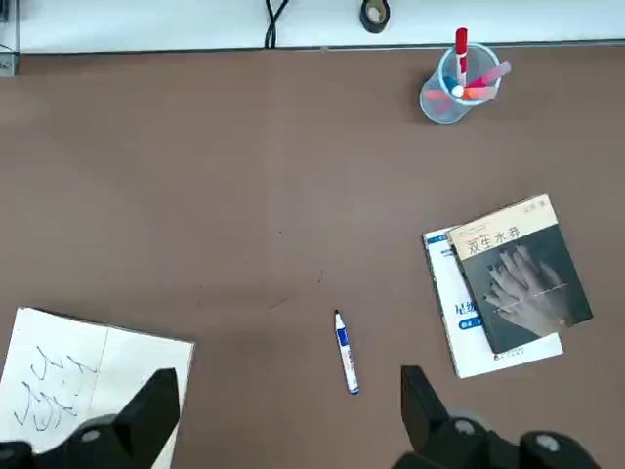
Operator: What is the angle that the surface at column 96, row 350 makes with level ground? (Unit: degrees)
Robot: 6 degrees
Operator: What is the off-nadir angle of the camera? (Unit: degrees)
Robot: 2 degrees
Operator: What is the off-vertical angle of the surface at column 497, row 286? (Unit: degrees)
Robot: 87 degrees
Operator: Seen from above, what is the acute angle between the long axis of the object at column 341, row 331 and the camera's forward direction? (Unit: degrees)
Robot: 13 degrees
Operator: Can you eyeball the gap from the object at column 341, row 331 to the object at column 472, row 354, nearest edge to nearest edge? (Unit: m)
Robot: 0.15 m
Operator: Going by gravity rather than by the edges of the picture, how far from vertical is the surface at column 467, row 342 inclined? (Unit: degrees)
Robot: 88 degrees
